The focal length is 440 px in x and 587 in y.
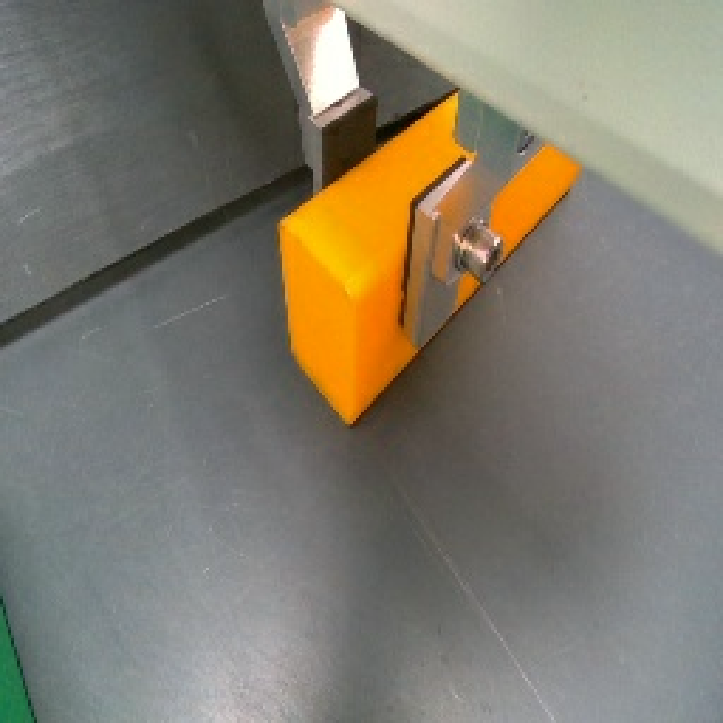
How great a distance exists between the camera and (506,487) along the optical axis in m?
0.144

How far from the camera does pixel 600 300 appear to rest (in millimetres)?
182

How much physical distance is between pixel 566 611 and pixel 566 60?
11.2 cm

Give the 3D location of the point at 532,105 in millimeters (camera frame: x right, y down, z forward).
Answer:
(28, -30, 68)

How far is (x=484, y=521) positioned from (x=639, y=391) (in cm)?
7.5

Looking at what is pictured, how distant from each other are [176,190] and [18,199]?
0.054 m

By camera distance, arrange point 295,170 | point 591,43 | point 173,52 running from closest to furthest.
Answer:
point 591,43 < point 173,52 < point 295,170

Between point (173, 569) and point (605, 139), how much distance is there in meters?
0.131

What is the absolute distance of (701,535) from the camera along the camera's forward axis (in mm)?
138

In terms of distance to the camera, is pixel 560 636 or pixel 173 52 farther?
pixel 173 52

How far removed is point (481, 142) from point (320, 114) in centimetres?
4.8

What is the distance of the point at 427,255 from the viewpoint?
0.117 m

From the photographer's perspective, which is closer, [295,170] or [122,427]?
[122,427]

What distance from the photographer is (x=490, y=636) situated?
124 mm

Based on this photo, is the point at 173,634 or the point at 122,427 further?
the point at 122,427

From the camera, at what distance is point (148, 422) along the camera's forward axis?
0.151 meters

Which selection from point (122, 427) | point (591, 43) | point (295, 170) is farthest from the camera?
point (295, 170)

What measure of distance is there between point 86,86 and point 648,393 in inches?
8.86

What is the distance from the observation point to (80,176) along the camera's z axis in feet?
0.540

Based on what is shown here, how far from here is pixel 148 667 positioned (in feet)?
0.385

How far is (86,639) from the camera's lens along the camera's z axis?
0.120 meters

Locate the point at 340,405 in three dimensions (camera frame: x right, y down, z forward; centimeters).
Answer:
(-0.4, 1.0, 14.8)

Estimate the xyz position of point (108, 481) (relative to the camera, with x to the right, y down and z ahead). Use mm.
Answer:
(-78, 28, 141)
